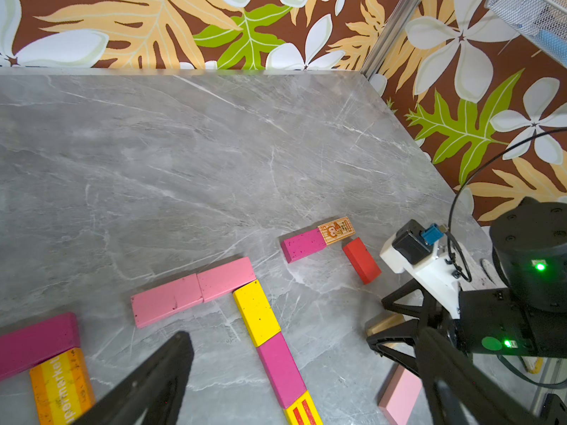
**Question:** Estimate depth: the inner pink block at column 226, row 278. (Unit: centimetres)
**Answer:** 27.7 centimetres.

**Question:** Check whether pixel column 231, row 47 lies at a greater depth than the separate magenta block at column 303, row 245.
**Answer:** Yes.

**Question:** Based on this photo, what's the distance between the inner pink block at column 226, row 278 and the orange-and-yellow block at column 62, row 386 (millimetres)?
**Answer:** 144 millimetres.

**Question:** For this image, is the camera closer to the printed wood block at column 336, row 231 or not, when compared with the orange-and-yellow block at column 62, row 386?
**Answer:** No.

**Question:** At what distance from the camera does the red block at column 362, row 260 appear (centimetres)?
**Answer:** 34.7 centimetres.

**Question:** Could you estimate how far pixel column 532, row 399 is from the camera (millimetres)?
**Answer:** 345 millimetres.

